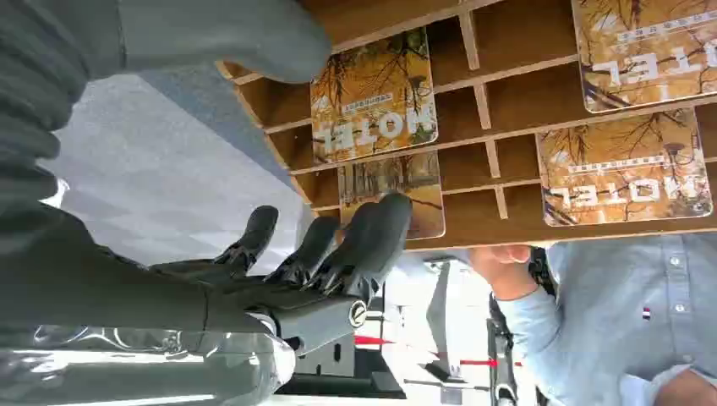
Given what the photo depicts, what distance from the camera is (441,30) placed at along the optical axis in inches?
6.02

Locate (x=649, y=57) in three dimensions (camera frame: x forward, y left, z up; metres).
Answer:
(0.115, -0.092, 0.047)

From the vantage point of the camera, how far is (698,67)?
4.36 inches

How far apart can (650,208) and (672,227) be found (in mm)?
17

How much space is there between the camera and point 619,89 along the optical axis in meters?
0.116

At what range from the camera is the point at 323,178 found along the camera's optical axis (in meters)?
0.214

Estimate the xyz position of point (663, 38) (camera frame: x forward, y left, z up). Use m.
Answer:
(0.114, -0.096, 0.053)

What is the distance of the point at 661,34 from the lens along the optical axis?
114mm

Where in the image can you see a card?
(376, 94)

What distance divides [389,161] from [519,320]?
577mm

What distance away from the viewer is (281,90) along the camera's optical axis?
18.3cm

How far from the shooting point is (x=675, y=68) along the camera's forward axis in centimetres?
11.2

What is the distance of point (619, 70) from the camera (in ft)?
0.383

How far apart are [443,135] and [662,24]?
8.0cm
